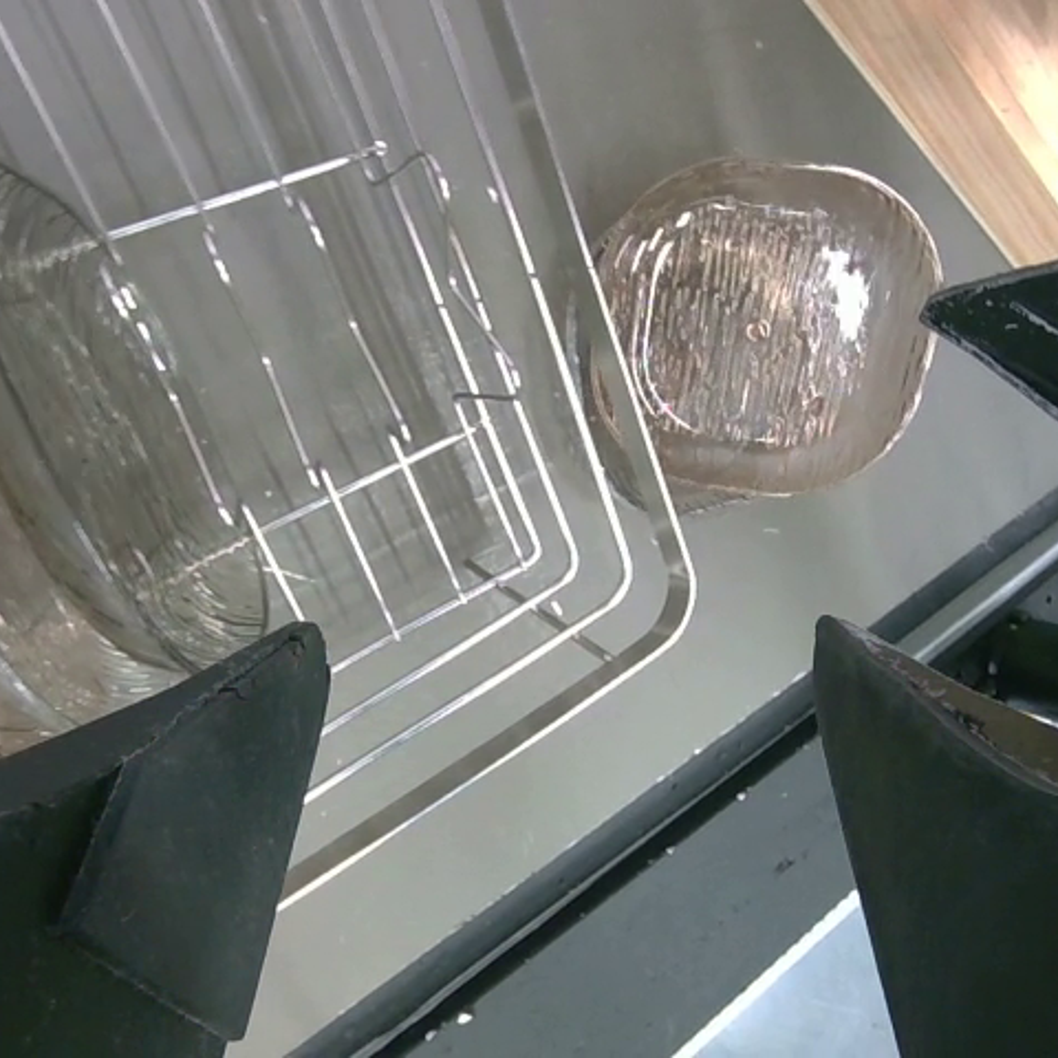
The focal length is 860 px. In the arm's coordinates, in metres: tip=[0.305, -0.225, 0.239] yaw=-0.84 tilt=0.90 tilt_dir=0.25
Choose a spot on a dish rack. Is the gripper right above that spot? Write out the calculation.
Dish rack: pixel (320, 181)
Spot straight below the gripper: (289, 532)
Error right in the image ≈ 0.015 m
Error up in the image ≈ 0.135 m
Image right, in the arm's axes = (cos(yaw), sin(yaw)) = (cos(-0.84), sin(-0.84)) = (0.667, -0.745)
Image up, in the arm's axes = (-sin(yaw), cos(yaw)) = (0.745, 0.667)
Move = error right × image right + error up × image up = 0.015 × (0.667, -0.745) + 0.135 × (0.745, 0.667) = (0.111, 0.079) m
New position = tip + move = (0.305, -0.225) + (0.111, 0.079) = (0.416, -0.146) m
Length of the move = √(0.111² + 0.079²) = 0.136 m
Lined up (within 0.02 m)? 0.136 ≥ 0.02, so no
